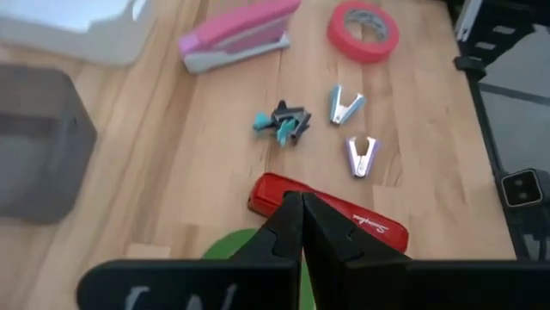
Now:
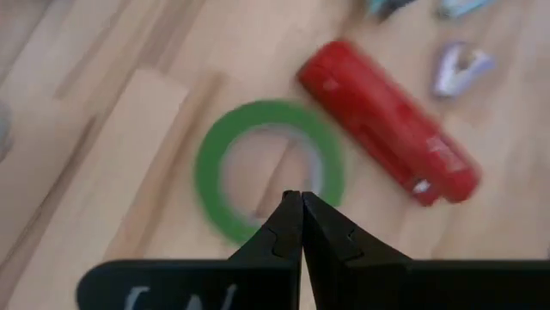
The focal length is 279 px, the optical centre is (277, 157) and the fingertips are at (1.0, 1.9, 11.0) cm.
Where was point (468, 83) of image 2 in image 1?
[372, 161]
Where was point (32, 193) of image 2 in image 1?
out of view
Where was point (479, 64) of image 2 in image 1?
[373, 146]
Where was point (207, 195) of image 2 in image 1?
out of view
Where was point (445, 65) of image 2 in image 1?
[352, 152]
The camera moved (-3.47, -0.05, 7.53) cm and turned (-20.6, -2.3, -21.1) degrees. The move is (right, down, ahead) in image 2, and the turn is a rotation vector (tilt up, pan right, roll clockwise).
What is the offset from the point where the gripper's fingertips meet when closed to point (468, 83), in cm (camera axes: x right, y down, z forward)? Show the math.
Same point in image 1: (372, 161)
Lens distortion: small
Without the rotation = (372, 161) rotated by (20.6, 2.3, 21.1) degrees = (399, 98)
Disparity in x = 399 - 468 = -69 px
Pixels from centre = 399 - 277 = 122 px
Depth = (focal length * move right - pixels from centre * move ahead) / disparity = (279 * (-3.47) - 122 * 7.53) / (-69) = (-968.13 - 918.66) / (-69) = -1886.79 / (-69) = 27.3 cm
Right of the camera: about 19.0 cm
Down from the camera: about -7.4 cm
From the fingertips = (right, down, depth) - fingertips = (19.0, -7.4, 27.3) - (1.0, 1.9, 11.0) = (18.0, -9.3, 16.3) cm
Would the fingertips close on that exact spot? no
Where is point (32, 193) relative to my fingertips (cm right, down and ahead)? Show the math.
Same point in image 1: out of view, so can't triangulate
Depth: about 20.0 cm
Right of the camera: about -17.8 cm
Down from the camera: about 2.6 cm
From the fingertips = (right, down, depth) - fingertips = (-17.8, 2.6, 20.0) - (1.0, 1.9, 11.0) = (-18.8, 0.7, 9.0) cm
Would the fingertips close on that exact spot? no
